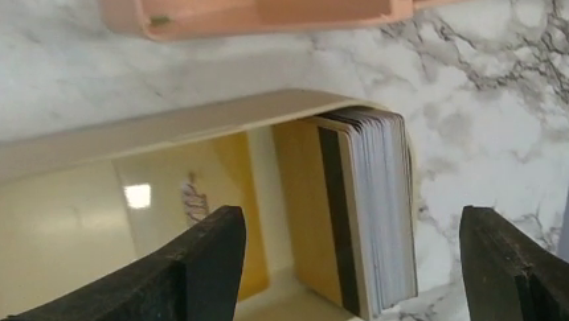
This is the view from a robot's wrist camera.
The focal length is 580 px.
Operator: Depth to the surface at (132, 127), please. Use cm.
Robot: 21.9 cm
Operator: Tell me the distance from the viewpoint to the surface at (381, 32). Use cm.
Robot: 28.1 cm
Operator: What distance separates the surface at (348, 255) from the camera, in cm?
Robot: 23.7 cm
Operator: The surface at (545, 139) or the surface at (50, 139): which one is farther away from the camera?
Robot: the surface at (545, 139)
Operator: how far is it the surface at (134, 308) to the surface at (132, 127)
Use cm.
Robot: 14.0 cm
